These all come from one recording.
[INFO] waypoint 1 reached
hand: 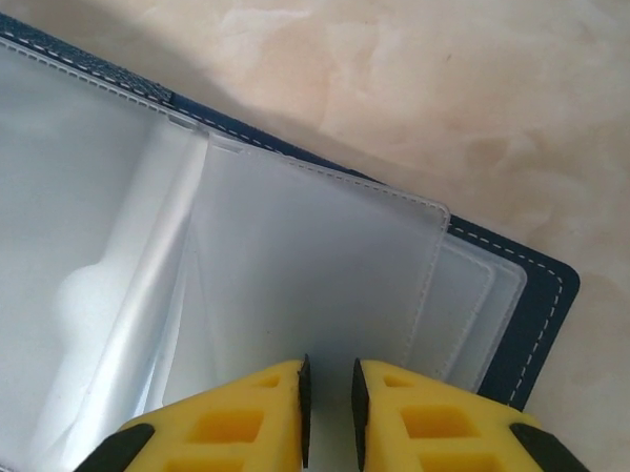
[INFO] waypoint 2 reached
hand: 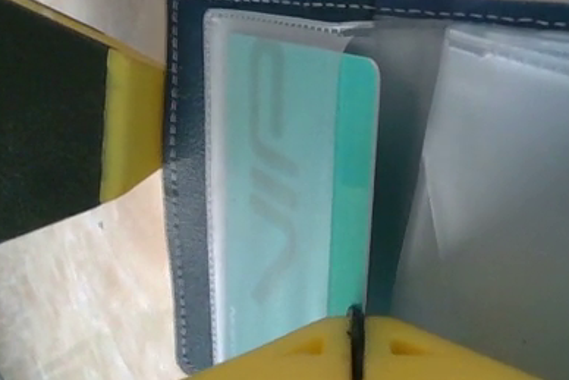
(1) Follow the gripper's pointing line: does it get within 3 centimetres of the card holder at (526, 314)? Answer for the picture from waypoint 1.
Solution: No
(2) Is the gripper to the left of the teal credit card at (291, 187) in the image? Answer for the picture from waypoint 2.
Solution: No
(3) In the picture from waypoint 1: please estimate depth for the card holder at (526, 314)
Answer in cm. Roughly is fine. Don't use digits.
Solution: Ten centimetres
